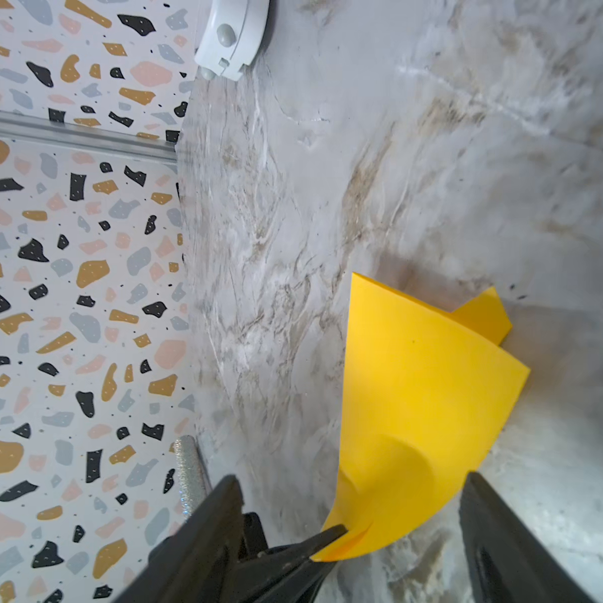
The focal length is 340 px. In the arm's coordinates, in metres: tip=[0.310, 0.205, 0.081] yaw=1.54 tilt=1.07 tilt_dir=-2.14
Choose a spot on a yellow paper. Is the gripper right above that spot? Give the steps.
Yellow paper: at (433, 382)
Spot straight below the gripper: (466, 447)
Error right in the picture ≈ -0.011 m
Error up in the picture ≈ 0.021 m
Picture right, in the arm's axes = (cos(yaw), sin(yaw)) = (cos(1.54), sin(1.54)) = (0.031, 1.000)
Picture up, in the arm's axes = (-sin(yaw), cos(yaw)) = (-1.000, 0.031)
Move = error right * picture right + error up * picture up = -0.011 * (0.031, 1.000) + 0.021 * (-1.000, 0.031) = (-0.021, -0.010) m
Goal = tip + move = (0.310, 0.205) + (-0.021, -0.010) = (0.289, 0.195) m
Distance to move = sqrt((-0.021)^2 + (-0.010)^2) = 0.023 m
Lined up (within 0.02 m)? 0.023 >= 0.02, so no
